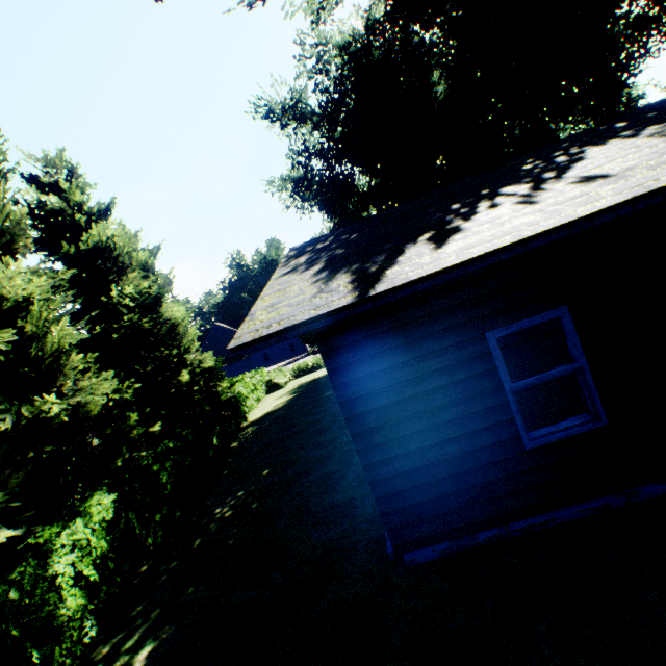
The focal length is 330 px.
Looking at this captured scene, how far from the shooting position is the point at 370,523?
226 inches

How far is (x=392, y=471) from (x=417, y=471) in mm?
329

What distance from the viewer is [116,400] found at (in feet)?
27.2

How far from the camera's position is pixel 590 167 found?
4441 mm

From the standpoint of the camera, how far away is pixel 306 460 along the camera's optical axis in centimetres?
965

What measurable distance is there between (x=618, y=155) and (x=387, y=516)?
5.74 meters

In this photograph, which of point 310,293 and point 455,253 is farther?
point 310,293

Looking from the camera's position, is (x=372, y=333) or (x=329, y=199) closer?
(x=372, y=333)

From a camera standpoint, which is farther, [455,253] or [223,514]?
[223,514]

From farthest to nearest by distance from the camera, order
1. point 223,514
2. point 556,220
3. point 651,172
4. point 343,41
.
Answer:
point 343,41 > point 223,514 > point 651,172 > point 556,220

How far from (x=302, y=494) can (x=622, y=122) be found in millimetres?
10999

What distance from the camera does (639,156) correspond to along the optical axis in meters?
3.95

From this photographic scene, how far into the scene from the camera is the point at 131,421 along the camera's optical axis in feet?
29.3

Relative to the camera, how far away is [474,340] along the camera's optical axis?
427 centimetres

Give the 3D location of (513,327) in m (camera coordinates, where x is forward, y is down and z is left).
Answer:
(4.20, -0.07, -2.28)

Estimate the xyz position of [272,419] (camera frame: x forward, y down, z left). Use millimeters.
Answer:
(16516, 4310, 3019)

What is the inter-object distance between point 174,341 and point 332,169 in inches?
606

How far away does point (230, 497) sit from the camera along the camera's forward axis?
899 centimetres

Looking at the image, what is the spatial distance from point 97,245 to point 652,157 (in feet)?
50.2

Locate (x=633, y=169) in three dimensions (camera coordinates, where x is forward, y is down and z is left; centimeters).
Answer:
(355, -175, -320)

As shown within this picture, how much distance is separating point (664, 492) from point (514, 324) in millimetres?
2724

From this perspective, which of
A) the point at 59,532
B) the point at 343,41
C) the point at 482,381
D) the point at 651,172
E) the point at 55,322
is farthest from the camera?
the point at 343,41

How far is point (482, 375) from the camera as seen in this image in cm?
429
